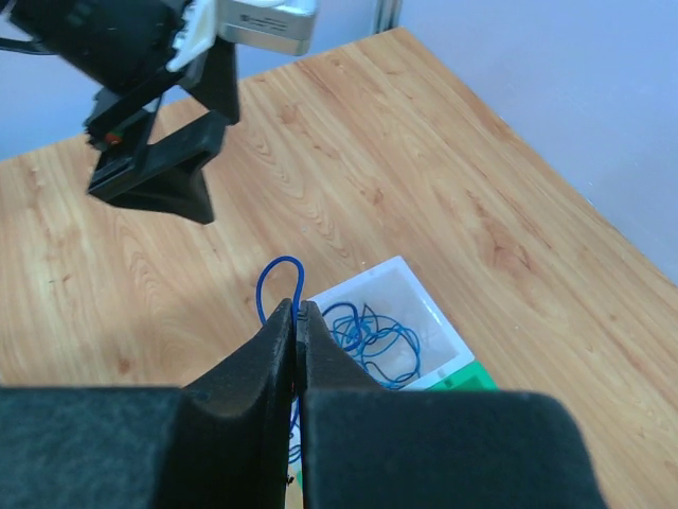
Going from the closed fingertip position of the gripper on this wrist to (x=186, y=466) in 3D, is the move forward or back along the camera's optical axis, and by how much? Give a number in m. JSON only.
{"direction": "back", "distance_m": 0.113}

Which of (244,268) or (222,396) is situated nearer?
(222,396)

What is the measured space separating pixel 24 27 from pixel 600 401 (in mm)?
553

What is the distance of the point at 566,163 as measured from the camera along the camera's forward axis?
2.005ft

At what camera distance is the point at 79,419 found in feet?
0.10

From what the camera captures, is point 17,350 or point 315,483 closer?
point 315,483

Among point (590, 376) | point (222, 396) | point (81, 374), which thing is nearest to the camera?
point (222, 396)

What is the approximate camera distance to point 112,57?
219 millimetres

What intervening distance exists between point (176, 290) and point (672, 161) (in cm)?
55.4

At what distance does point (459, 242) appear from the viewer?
0.56 m

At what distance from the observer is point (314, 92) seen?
679mm

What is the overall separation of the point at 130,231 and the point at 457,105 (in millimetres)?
490

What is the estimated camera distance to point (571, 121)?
58.0 cm

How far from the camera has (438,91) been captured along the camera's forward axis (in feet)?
2.29

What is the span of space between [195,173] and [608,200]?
0.54m

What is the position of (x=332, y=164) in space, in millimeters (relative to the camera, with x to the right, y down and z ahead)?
(-10, -120, 610)

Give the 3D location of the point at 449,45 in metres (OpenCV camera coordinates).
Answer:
(0.170, -0.322, 0.704)

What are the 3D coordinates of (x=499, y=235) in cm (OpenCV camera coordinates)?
(19.7, -2.3, 56.8)

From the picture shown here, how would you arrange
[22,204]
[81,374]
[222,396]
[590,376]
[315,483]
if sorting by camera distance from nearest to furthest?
1. [315,483]
2. [222,396]
3. [81,374]
4. [590,376]
5. [22,204]

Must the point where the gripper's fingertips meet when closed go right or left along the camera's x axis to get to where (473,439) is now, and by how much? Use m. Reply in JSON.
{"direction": "right", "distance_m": 0.022}

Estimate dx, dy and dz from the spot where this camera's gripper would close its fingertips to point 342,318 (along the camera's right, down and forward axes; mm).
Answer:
(16, 45, 309)

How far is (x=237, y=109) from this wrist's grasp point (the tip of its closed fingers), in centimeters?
24.6

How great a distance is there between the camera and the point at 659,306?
0.53 metres

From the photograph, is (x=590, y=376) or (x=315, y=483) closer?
(x=315, y=483)

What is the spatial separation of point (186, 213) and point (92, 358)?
0.26 m

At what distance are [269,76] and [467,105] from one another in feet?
0.99

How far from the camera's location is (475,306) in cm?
51.8
